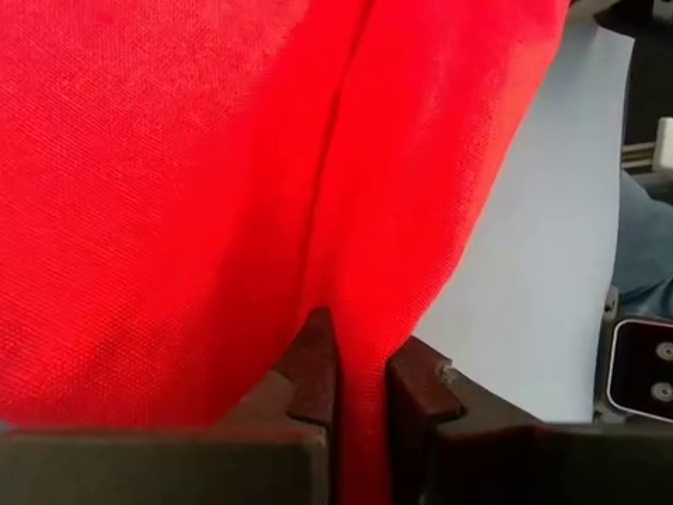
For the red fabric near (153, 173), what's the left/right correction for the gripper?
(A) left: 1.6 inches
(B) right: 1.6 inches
(A) left: 1.6 inches
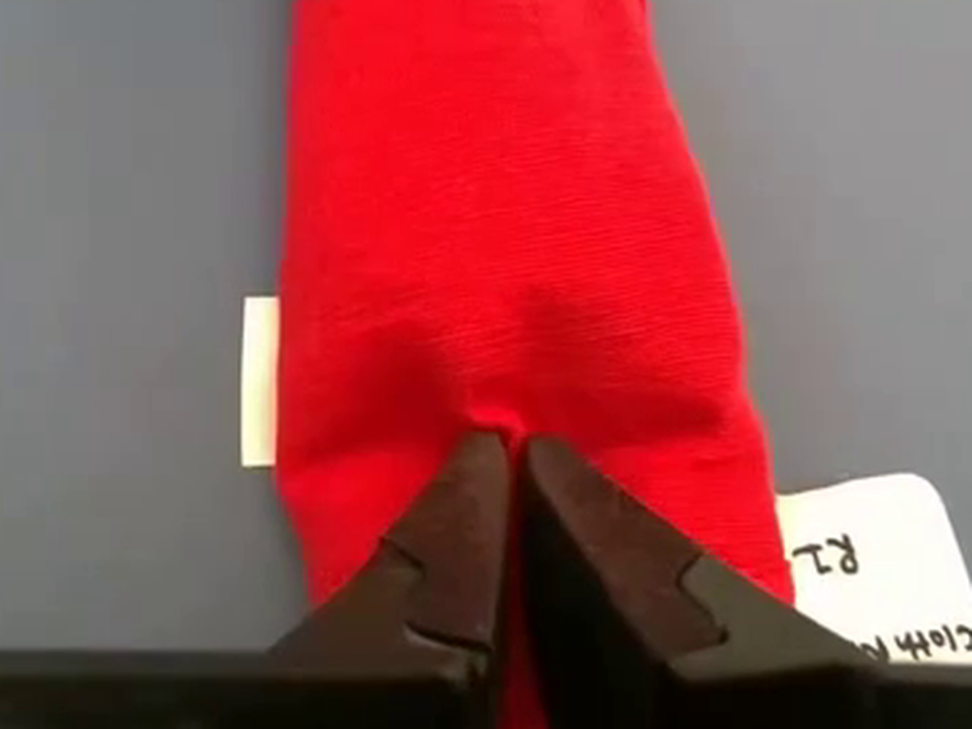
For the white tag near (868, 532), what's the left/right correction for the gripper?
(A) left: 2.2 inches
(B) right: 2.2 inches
(B) right: 2.2 inches
